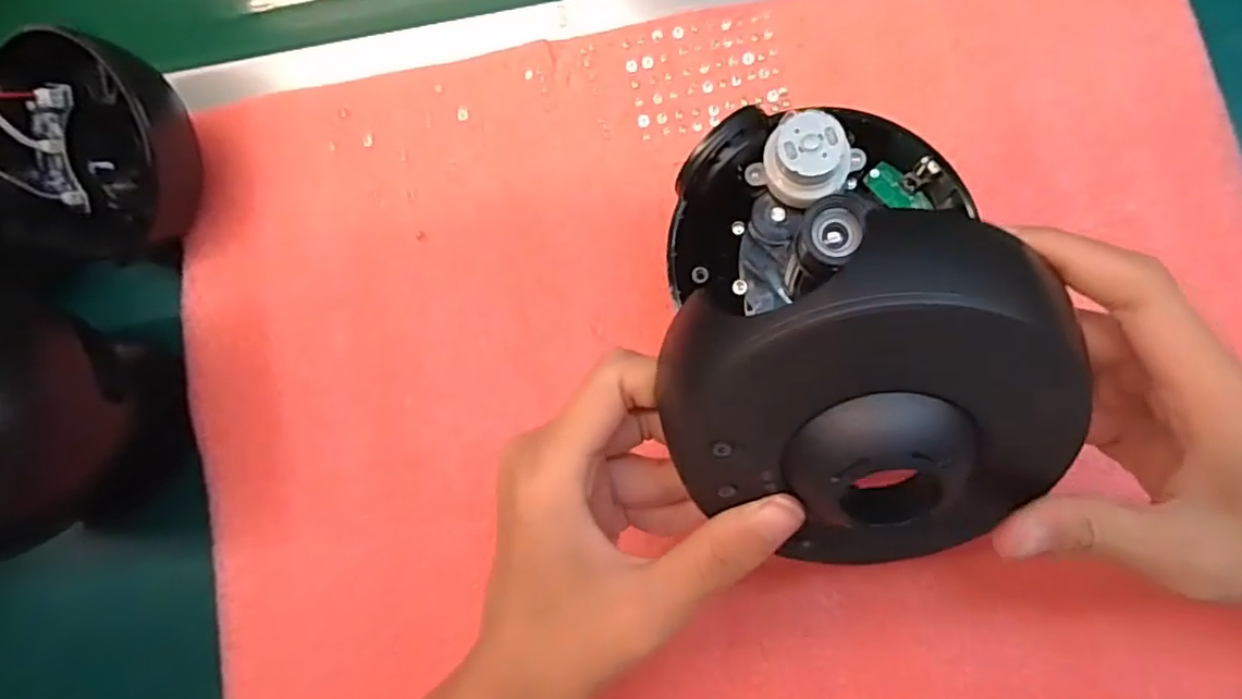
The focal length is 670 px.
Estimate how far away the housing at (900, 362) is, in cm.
21.1
